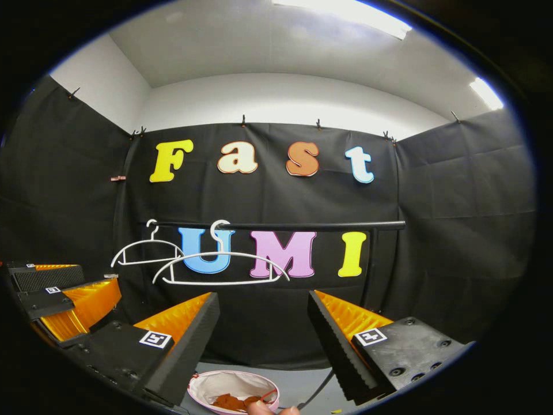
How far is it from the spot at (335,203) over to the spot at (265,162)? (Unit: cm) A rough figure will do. 49 cm.
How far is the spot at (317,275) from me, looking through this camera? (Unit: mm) 937 mm.
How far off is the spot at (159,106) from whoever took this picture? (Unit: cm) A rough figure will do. 126 cm.
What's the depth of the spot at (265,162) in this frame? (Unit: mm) 1052 mm.
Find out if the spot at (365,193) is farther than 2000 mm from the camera No.
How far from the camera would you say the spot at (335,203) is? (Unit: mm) 1031 mm.
